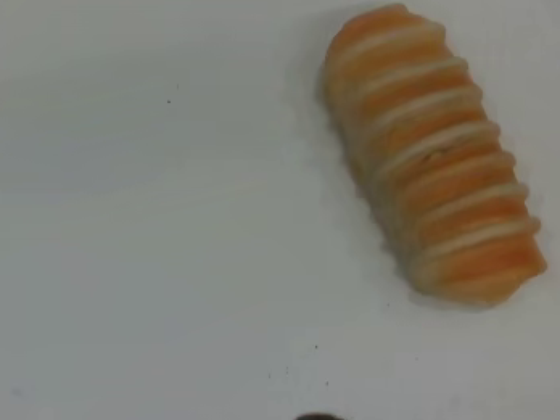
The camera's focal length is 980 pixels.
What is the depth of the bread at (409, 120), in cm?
45.3
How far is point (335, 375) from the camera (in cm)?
44.9
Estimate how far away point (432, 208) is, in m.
0.428
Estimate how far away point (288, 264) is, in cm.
46.4
